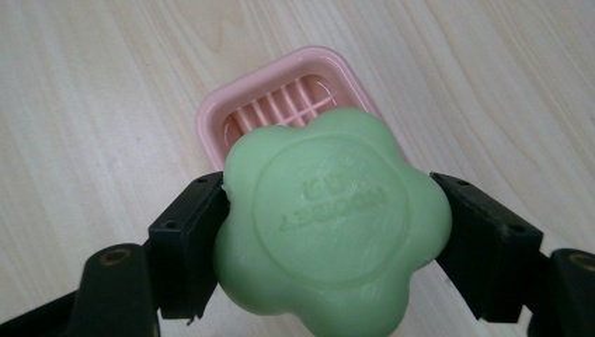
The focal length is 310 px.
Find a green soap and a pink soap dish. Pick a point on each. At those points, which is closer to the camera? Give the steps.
Green soap: pixel (337, 223), depth ≈ 6.9 cm
Pink soap dish: pixel (306, 84), depth ≈ 16.6 cm
Depths: 6.9 < 16.6
Closer: green soap
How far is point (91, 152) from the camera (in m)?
0.180
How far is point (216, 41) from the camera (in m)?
0.190
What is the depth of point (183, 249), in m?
0.065
